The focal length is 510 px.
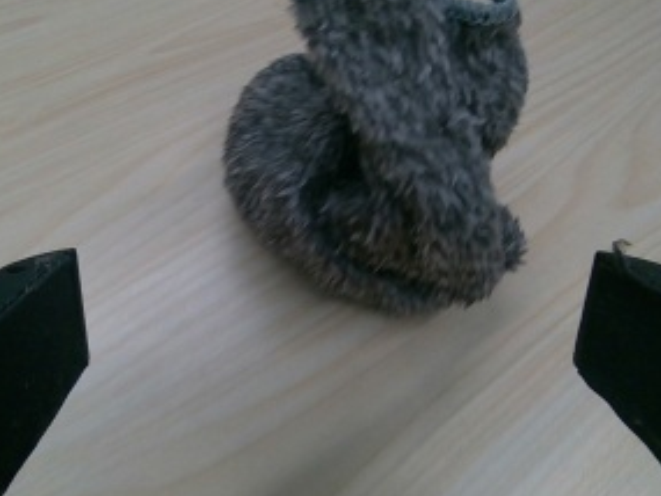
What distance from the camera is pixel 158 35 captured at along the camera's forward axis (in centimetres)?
24.6

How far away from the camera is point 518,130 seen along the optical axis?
23.7 centimetres

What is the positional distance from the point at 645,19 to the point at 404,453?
281 mm

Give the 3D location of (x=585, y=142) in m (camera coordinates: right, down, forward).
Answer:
(0.115, -0.048, 0.238)

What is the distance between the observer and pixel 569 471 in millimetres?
161

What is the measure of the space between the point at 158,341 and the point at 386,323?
0.256 feet

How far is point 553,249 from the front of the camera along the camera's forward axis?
20.4 cm

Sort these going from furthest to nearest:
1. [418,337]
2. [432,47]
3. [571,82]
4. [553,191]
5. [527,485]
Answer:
[571,82] > [553,191] > [418,337] > [527,485] > [432,47]

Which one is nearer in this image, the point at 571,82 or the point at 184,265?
the point at 184,265

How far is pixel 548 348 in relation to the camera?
181mm

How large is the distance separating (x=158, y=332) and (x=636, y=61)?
274mm

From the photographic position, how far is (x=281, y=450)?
0.15m

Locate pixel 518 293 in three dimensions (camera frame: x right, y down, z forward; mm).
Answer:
(68, 17, 192)

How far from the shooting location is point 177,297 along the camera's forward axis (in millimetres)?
174

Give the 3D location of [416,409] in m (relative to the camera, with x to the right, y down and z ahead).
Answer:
(0.027, 0.051, 0.164)

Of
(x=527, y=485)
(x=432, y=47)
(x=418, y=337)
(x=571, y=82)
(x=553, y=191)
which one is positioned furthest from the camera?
(x=571, y=82)

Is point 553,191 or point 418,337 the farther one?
point 553,191

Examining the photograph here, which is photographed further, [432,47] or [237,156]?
[237,156]

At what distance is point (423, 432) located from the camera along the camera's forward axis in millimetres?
161

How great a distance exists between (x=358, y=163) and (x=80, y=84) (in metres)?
0.15

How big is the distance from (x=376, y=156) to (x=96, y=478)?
0.12 metres

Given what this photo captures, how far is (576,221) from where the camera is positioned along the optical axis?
0.21m

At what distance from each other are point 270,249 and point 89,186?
0.08m
